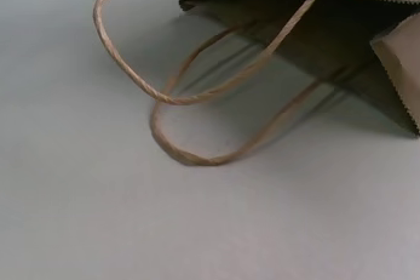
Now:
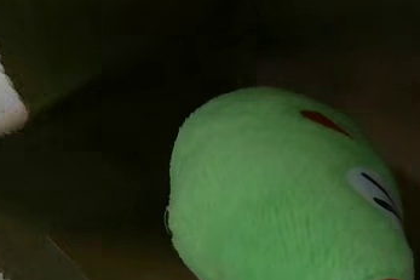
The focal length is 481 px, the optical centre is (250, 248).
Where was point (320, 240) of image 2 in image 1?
out of view
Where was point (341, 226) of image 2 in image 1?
out of view
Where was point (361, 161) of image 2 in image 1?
out of view
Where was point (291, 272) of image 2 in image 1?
out of view
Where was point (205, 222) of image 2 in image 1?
out of view
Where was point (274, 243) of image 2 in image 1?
out of view
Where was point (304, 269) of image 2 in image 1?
out of view
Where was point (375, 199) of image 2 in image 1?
out of view
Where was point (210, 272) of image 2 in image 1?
out of view
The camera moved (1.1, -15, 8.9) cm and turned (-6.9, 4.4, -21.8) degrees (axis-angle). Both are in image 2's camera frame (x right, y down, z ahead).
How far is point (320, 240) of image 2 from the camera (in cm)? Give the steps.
In image 1: out of view, so can't triangulate
Depth by eye ≈ 6.3 cm
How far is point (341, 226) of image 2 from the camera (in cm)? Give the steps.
In image 1: out of view, so can't triangulate
Depth by eye ≈ 6.4 cm
